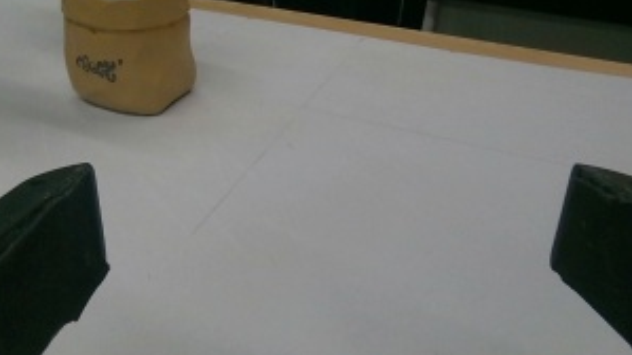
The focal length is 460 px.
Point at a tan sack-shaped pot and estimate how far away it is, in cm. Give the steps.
Pixel: (129, 55)
Edge pixels: (64, 50), (188, 35)
Apparent size = sqrt((188 - 64)**2 + (50 - 35)**2) = 125 px
Real size ~ 7.9 cm
Distance = focal length * real size / apparent size = 460 * 7.9 / 125 = 29.1 cm
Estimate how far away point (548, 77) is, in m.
0.356
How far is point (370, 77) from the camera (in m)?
0.354
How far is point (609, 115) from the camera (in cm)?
30.7
